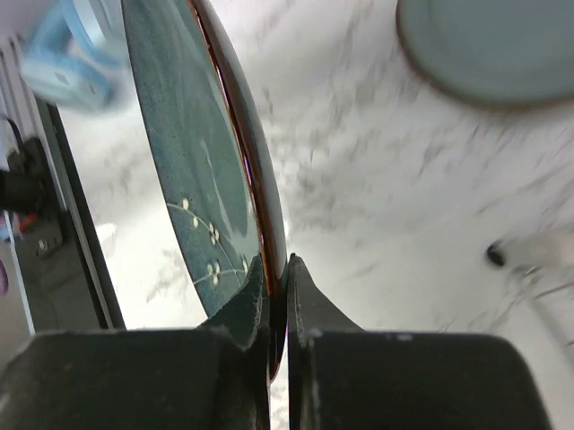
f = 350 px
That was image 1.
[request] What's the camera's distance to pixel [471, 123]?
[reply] It's 34.4 cm away.
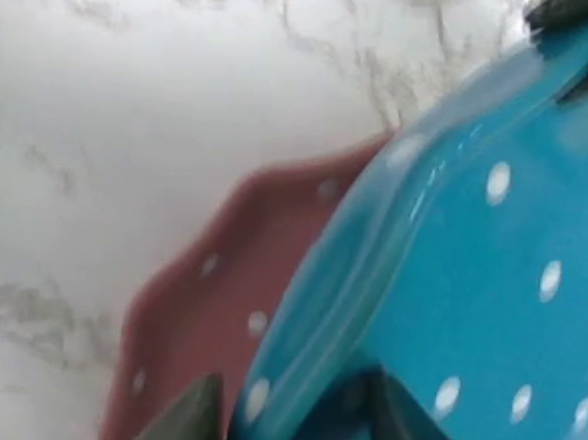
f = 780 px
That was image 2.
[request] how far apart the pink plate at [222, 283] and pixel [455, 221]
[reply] They're about 11.8 cm apart.
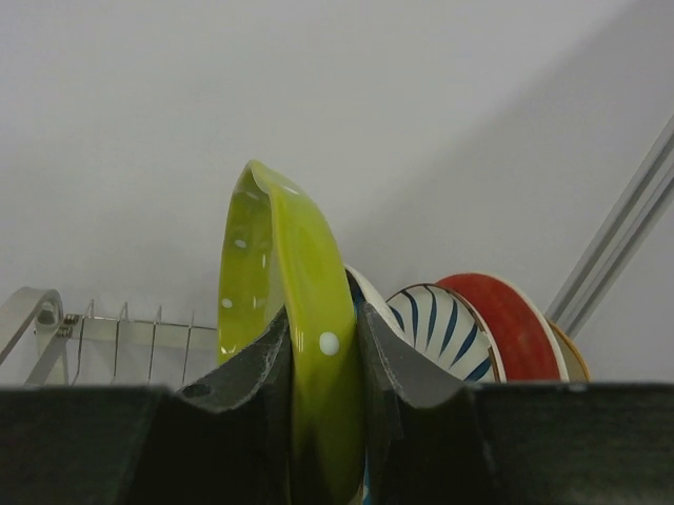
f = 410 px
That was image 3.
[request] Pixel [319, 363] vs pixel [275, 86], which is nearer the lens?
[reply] That's pixel [319, 363].
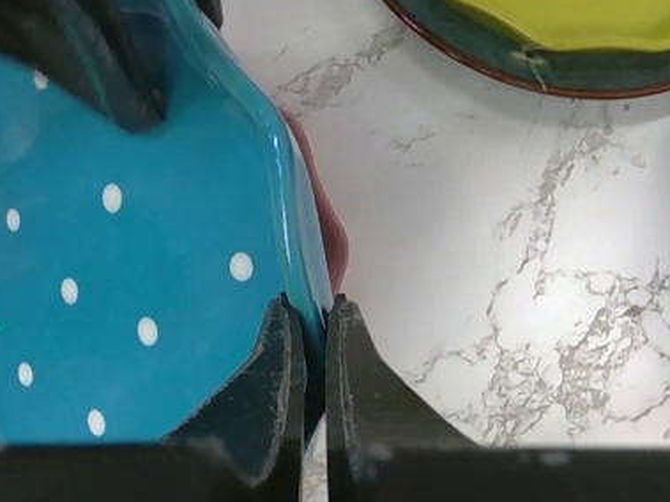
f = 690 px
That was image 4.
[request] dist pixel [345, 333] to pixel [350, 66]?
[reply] The distance is about 20.1 cm.
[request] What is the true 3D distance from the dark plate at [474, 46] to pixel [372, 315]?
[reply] Best guess: 11.6 cm.
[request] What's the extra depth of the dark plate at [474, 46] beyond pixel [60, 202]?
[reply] Estimated 8.4 cm.
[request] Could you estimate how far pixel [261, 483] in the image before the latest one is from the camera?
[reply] 6.9 cm.
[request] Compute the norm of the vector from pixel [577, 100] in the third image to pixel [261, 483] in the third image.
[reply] It's about 40.2 cm.
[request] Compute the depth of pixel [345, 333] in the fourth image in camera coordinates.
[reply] Depth: 12.4 cm.
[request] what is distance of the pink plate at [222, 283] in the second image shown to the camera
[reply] Roughly 25.4 cm from the viewpoint.
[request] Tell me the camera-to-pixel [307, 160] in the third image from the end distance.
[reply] I'd say 26.4 cm.
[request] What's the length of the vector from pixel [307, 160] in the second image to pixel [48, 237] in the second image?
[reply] My estimate is 8.7 cm.
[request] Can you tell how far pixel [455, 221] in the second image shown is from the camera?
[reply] 15.2 cm from the camera.
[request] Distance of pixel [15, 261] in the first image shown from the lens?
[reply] Depth: 54.3 cm.
